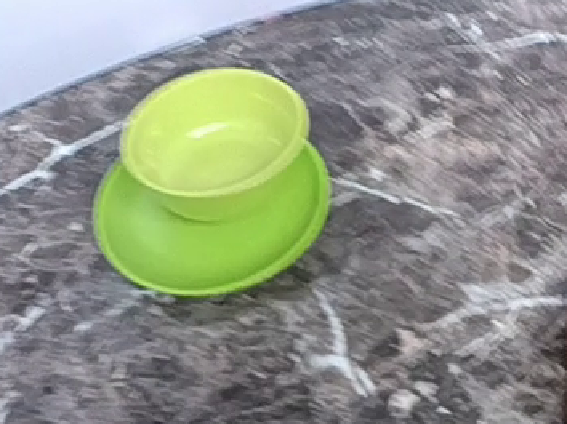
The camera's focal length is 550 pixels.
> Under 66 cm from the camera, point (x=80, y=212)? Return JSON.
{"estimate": true}
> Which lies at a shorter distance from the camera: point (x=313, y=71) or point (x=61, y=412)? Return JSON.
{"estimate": "point (x=61, y=412)"}
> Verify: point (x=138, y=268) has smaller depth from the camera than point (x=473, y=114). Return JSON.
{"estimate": true}
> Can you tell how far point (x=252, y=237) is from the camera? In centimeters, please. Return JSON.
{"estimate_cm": 33.9}
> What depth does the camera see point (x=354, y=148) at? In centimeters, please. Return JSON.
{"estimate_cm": 39.1}
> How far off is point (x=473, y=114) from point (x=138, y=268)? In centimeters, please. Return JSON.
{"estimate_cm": 27.2}
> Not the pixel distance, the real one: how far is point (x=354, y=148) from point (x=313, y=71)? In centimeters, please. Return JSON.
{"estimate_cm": 9.9}
